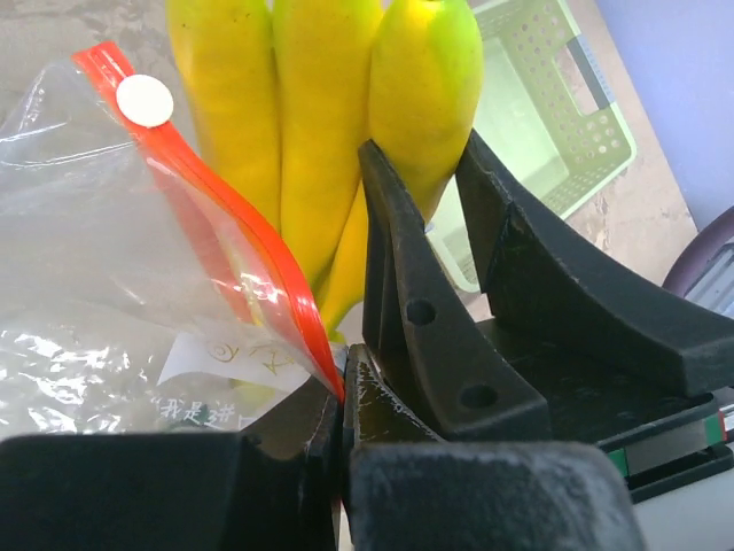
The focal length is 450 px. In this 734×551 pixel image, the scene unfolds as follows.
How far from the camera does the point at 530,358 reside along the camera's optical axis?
0.430 ft

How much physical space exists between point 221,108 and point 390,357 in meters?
0.098

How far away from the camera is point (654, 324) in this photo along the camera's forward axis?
0.103 meters

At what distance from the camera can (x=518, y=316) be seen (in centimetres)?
15.6

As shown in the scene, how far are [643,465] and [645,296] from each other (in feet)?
0.140

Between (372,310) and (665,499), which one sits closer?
(665,499)

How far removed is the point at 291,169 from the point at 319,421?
113mm

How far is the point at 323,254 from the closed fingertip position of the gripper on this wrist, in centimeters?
5.2

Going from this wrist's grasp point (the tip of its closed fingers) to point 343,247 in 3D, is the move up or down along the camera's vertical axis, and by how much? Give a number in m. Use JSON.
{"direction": "up", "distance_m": 0.038}

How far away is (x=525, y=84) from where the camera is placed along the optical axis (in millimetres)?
533

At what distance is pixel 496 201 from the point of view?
15.0 centimetres

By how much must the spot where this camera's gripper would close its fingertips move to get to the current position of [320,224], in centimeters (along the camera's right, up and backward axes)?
(-1.3, 4.7, -2.9)

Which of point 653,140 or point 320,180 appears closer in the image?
point 320,180

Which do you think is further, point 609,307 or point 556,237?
point 556,237

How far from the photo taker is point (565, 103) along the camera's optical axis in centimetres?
51.8

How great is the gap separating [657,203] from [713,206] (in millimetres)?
117

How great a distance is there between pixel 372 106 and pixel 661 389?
0.370 ft

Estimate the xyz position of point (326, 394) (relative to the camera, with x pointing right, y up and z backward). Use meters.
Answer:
(-0.010, -0.025, -0.099)

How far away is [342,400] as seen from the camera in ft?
0.318

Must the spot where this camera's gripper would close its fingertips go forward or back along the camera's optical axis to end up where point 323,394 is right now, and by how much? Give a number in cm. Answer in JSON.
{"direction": "back", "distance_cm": 4.9}

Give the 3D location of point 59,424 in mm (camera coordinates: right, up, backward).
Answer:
(-203, -93, -285)

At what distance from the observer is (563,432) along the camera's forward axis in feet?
0.310

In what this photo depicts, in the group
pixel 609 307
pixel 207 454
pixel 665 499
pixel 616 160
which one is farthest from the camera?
pixel 616 160

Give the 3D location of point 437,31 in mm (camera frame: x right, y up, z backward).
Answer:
(17, 66, -118)

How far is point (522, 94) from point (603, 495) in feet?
1.900

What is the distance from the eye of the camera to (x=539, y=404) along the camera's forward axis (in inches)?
3.45

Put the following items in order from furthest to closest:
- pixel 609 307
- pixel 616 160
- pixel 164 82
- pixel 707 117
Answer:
pixel 707 117 > pixel 616 160 > pixel 164 82 > pixel 609 307
